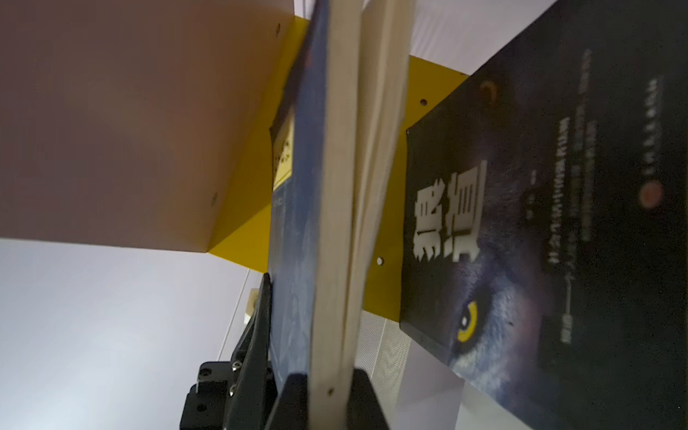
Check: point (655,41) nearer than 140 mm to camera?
yes

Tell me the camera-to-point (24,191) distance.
87 mm

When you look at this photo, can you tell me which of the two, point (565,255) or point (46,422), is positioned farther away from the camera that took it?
point (46,422)

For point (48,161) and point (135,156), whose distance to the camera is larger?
point (135,156)

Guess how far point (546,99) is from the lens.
141 mm

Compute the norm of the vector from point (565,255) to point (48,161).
152 mm

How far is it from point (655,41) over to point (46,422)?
931 mm

